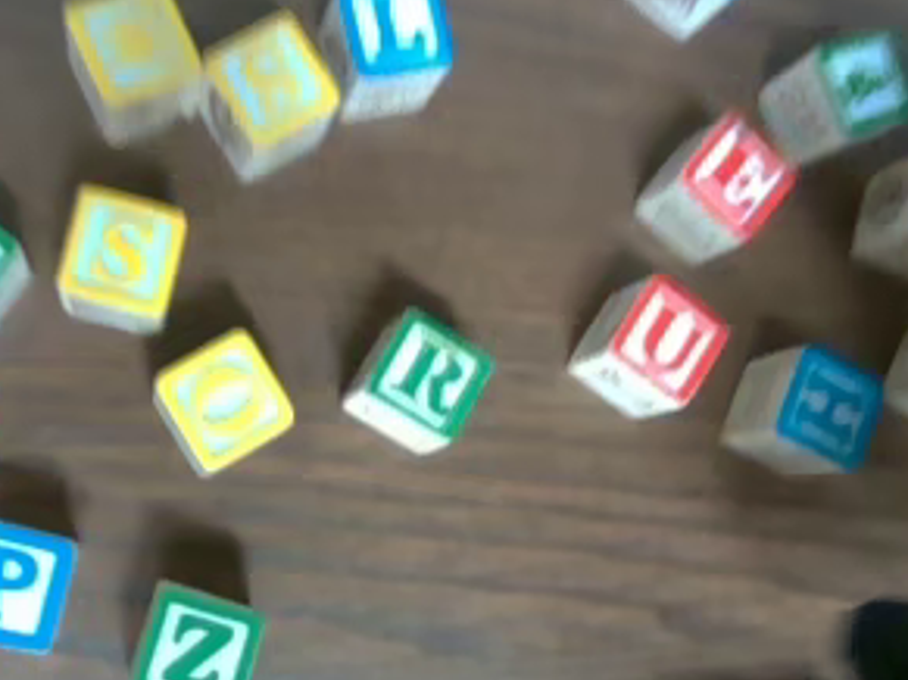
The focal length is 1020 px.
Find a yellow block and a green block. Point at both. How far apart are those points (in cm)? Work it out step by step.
Yellow block: pixel (223, 403), depth ~ 27.8 cm
Green block: pixel (201, 637), depth ~ 27.2 cm
Difference in the image plane ~ 6.3 cm
Depth difference = 27.8 - 27.2 = 0.6 cm
Straight-line distance = sqrt(difference in the image plane**2 + depth difference**2) = sqrt(6.3**2 + 0.6**2) = 6.3 cm
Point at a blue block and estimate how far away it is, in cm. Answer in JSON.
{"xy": [7, 581], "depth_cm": 26.4}
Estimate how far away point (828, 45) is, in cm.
32.4
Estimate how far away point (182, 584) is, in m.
0.30
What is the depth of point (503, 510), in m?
0.32
